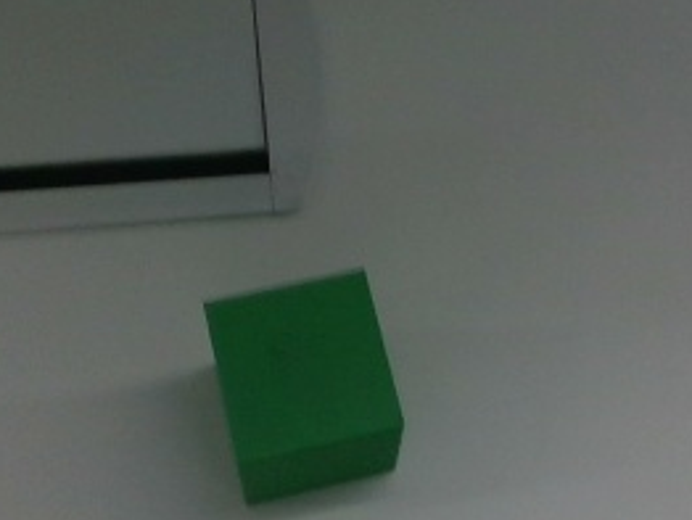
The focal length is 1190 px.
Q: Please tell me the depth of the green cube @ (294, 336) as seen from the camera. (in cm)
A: About 31.6 cm from the camera.
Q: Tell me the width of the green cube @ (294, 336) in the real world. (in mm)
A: About 43 mm, judging by the image.
